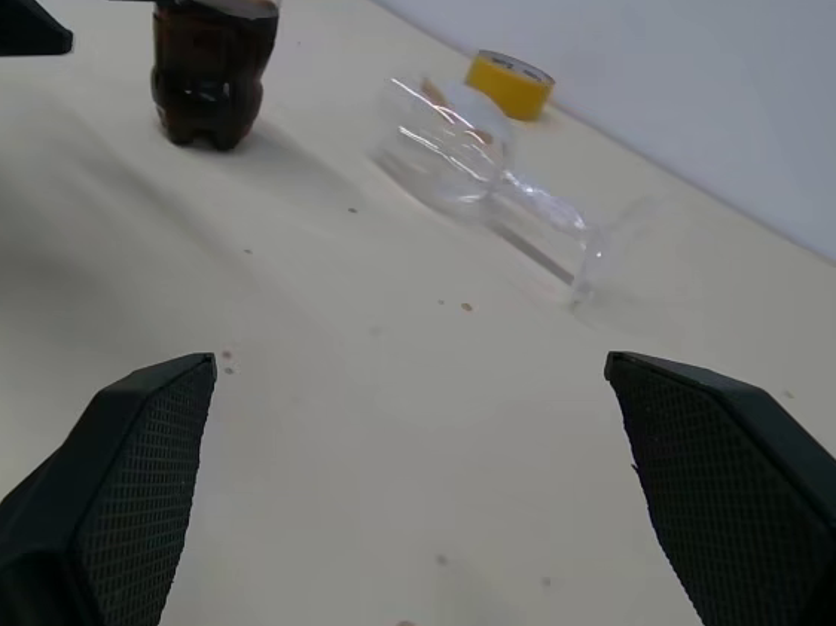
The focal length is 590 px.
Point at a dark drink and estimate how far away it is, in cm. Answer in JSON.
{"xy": [216, 33], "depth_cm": 29.1}
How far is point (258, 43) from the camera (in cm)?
30.3
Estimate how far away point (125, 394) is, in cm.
7.6
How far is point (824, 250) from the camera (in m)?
0.550
